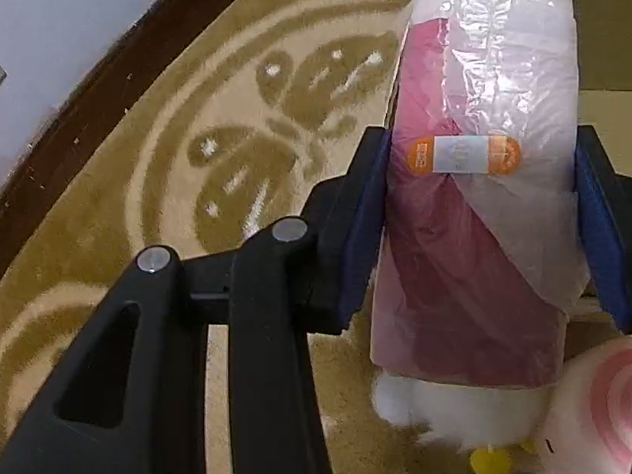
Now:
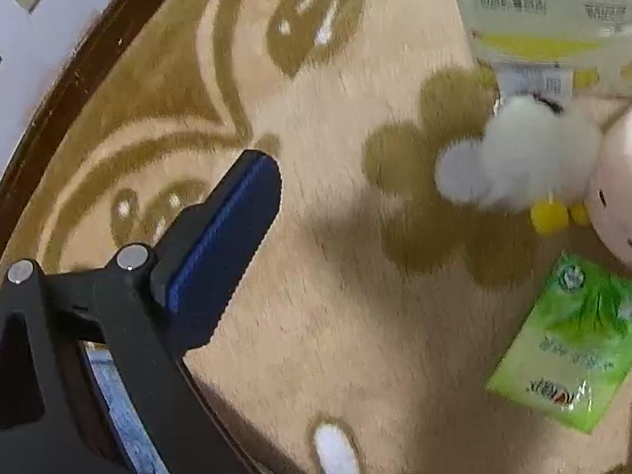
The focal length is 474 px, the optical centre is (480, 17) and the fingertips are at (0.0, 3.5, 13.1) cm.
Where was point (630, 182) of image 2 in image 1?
[579, 441]
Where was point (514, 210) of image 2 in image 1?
[453, 450]
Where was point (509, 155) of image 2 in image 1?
[445, 408]
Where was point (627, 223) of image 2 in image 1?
[576, 472]
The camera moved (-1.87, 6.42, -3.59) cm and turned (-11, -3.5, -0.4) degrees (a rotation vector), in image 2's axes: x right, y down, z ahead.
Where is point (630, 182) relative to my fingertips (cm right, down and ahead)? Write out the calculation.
Match in image 1: (579, 441)
Lens distortion: too large to triangulate
Estimated depth ≈ 17.7 cm
Right of the camera ≈ 6.1 cm
Down from the camera ≈ 6.7 cm
Offset = (right, down, depth) - fingertips = (6.1, 6.7, 17.7) - (0.0, 3.5, 13.1) = (6.1, 3.2, 4.6) cm
If I closed now, would that point be between the fingertips? no
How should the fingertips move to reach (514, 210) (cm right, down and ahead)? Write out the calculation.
Match in image 1: (453, 450)
Lens distortion: too large to triangulate
Estimated depth ≈ 20.7 cm
Right of the camera ≈ 1.6 cm
Down from the camera ≈ 8.9 cm
Offset = (right, down, depth) - fingertips = (1.6, 8.9, 20.7) - (0.0, 3.5, 13.1) = (1.6, 5.4, 7.6) cm
If I closed now, would that point be between the fingertips? no
